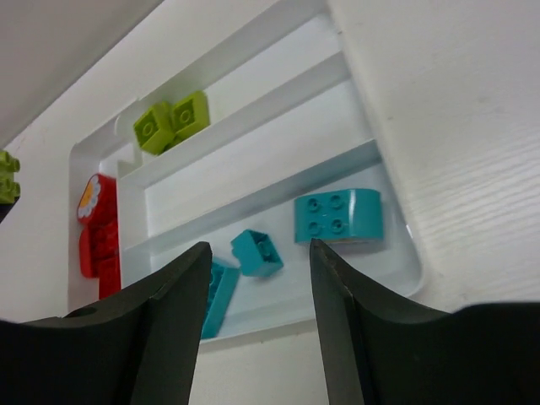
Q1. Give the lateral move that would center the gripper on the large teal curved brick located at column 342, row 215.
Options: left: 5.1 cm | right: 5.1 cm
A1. right: 5.1 cm

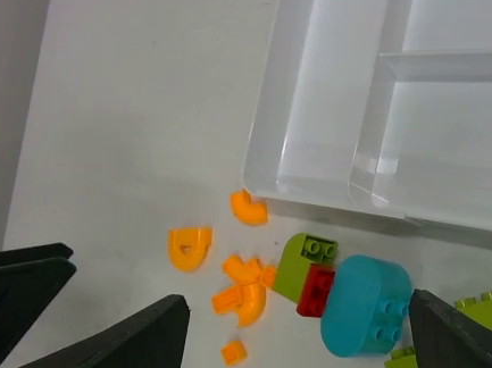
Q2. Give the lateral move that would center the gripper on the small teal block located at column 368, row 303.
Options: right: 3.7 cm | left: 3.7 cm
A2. right: 3.7 cm

